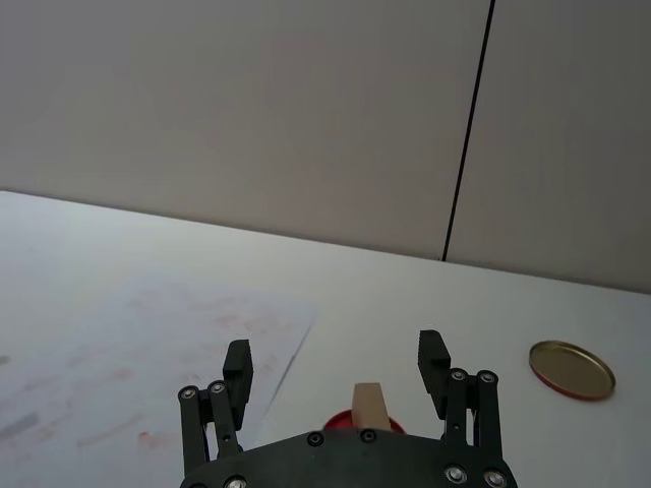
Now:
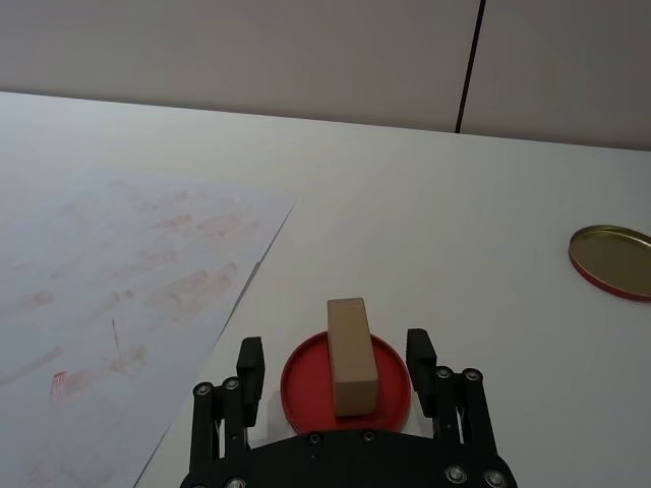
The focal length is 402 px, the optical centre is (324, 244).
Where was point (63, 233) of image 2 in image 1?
[135, 323]
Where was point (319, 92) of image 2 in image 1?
[337, 223]
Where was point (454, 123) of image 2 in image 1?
[441, 252]
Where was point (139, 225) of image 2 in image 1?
[196, 320]
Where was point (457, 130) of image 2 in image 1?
[443, 258]
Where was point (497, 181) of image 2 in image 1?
[475, 302]
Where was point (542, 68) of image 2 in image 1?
[505, 221]
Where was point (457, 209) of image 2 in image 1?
[445, 323]
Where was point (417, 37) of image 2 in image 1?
[413, 192]
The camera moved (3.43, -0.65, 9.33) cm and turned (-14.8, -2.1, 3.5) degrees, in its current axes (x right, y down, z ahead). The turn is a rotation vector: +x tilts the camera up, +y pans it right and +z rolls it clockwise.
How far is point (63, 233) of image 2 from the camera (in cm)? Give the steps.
Match in image 1: (135, 323)
Lens distortion: small
Corrected for the turn = (135, 323) rotated by (14.8, 2.1, -3.5) degrees = (158, 228)
Shift in x = 158 - 63 = 95 px
Pixels from centre = 158 - 324 = -166 px
Depth = (focal length * move right - pixels from centre * move ahead) / shift = (402 * 3.43 - (-166) * 9.33) / 95 = (1378.86 - (-1548.78)) / 95 = 2927.64 / 95 = 30.8 cm
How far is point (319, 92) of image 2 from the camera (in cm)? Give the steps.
Match in image 1: (337, 223)
Lens distortion: small
Corrected for the turn = (337, 223) rotated by (14.8, 2.1, -3.5) degrees = (348, 114)
Shift in x = 348 - 319 = 29 px
Pixels from centre = 348 - 324 = 24 px
Depth = (focal length * move right - pixels from centre * move ahead) / shift = (402 * 3.43 - 24 * 9.33) / 29 = (1378.86 - 223.92) / 29 = 1154.94 / 29 = 39.8 cm
